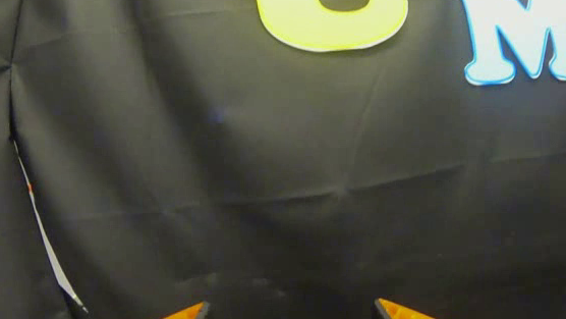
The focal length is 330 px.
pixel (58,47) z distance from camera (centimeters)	47
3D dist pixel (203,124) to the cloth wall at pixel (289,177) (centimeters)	19
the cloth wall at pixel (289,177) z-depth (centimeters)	58
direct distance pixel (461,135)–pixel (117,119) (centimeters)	64
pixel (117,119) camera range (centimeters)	53
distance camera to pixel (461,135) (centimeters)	57
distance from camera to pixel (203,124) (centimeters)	56
